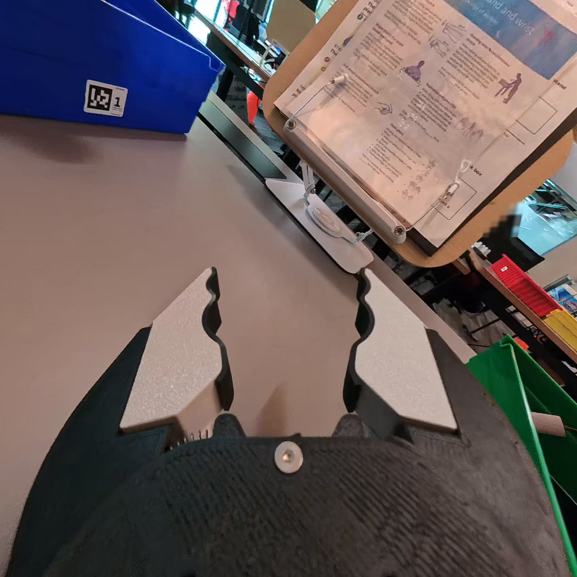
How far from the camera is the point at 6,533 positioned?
85 mm

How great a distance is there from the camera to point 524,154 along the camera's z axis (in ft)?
0.939

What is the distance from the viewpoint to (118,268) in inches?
6.73

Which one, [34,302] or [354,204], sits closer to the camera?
[34,302]

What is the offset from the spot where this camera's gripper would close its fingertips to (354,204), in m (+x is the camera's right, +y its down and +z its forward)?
(0.087, -0.097, 0.166)

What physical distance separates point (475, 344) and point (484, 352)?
11.477 ft

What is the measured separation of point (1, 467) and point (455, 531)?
0.494ft

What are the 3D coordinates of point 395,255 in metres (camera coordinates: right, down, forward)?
(1.410, -0.429, 3.187)

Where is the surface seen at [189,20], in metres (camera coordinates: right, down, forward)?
(-1.590, -4.320, 3.899)

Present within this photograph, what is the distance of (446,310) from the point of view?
3.200 meters

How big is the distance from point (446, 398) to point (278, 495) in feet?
0.162

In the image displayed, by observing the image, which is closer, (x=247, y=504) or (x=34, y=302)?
(x=247, y=504)

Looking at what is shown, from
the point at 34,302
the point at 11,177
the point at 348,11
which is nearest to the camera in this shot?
the point at 34,302

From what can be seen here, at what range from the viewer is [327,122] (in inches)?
12.02

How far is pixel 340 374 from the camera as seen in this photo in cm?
23.4

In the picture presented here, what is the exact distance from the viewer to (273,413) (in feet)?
0.559

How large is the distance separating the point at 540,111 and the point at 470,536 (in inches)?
17.13

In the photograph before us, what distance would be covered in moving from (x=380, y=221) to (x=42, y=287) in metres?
0.313

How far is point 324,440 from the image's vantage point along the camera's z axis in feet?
0.172

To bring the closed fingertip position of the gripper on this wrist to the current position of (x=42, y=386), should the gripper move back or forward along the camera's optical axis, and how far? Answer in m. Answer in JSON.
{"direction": "back", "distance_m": 0.039}

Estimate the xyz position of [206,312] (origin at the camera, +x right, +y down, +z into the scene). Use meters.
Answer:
(-0.032, 0.010, 0.095)

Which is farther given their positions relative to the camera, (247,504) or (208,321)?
(208,321)

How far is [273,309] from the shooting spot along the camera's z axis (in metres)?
0.236

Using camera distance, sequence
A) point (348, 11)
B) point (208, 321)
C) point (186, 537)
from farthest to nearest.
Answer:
point (348, 11)
point (208, 321)
point (186, 537)

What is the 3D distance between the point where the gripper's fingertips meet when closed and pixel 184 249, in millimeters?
116

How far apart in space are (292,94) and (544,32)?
295 mm

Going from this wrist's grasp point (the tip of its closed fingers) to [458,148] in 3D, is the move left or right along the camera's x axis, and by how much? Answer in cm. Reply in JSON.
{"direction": "right", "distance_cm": 20.8}
